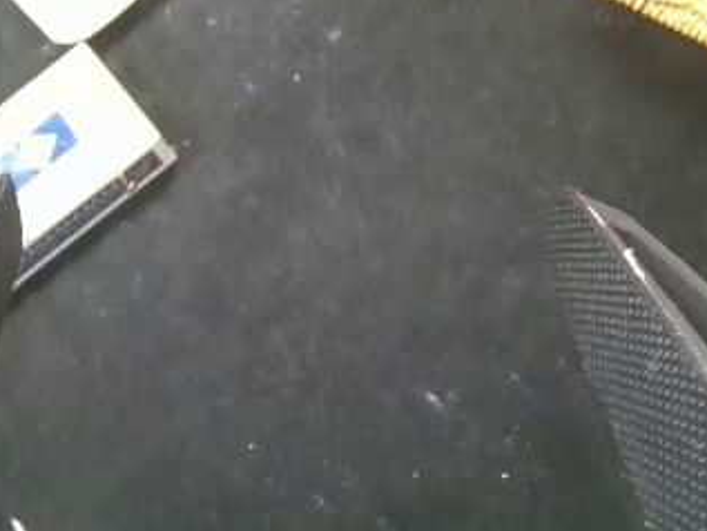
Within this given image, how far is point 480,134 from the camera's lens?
0.25m

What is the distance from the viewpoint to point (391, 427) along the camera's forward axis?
22.1cm

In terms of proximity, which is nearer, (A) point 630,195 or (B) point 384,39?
(A) point 630,195

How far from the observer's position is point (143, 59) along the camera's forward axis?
0.941 ft

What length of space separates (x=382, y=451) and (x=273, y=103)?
131 millimetres

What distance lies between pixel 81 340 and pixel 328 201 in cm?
10.0

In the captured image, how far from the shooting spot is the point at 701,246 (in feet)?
0.74

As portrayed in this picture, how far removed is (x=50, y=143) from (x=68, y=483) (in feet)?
0.40

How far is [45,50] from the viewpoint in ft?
0.98

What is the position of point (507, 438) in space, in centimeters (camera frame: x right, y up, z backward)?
(4.2, -4.8, -21.5)

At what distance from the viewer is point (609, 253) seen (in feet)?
0.35

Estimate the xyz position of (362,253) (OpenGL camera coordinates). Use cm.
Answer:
(0.2, 0.4, -24.2)

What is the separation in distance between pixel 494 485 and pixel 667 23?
0.16 metres

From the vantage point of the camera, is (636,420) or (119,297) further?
(119,297)

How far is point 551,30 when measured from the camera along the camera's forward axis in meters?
0.26

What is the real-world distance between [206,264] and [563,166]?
12.1cm

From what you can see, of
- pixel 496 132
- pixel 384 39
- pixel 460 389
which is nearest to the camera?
pixel 460 389

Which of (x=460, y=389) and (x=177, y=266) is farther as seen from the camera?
(x=177, y=266)

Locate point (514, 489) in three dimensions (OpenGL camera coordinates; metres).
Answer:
(0.043, -0.061, -0.210)

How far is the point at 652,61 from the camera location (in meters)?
0.25

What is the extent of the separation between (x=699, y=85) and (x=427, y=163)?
0.09m

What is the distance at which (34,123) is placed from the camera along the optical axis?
0.861ft

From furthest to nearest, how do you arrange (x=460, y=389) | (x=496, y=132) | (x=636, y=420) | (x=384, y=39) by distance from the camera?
(x=384, y=39) → (x=496, y=132) → (x=460, y=389) → (x=636, y=420)
